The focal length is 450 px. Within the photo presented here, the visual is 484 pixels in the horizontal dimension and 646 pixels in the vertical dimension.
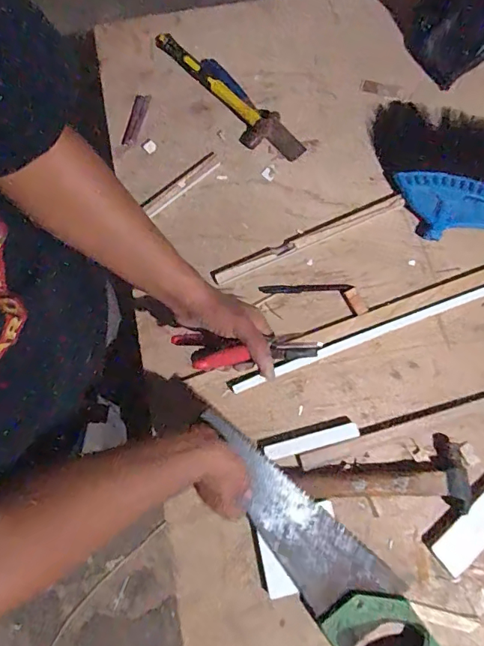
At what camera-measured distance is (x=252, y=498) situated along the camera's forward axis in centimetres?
62.9

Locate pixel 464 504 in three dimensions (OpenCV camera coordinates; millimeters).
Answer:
(311, 247, 675)

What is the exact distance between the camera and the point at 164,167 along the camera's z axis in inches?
30.05

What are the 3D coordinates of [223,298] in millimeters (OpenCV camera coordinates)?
(-21, -31, 533)

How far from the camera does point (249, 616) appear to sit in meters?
0.679

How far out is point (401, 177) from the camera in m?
0.744

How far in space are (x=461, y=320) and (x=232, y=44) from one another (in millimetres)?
628

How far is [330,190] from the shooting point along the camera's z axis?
30.01 inches

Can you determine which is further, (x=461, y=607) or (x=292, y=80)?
(x=292, y=80)

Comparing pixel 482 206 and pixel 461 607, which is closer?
pixel 461 607

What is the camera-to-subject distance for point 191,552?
695 millimetres

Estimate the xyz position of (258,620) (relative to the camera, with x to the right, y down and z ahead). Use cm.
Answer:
(2.2, 39.6, 67.7)

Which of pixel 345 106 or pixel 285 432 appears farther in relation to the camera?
pixel 345 106

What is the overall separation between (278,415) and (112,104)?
598 mm

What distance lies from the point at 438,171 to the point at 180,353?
1.729 ft

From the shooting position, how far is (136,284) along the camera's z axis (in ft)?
1.696

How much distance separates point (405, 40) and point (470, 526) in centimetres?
80.6

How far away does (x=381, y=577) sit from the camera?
64.7cm

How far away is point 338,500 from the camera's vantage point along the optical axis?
67.7 cm

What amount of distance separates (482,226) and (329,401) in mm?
390

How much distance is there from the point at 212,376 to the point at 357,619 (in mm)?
357
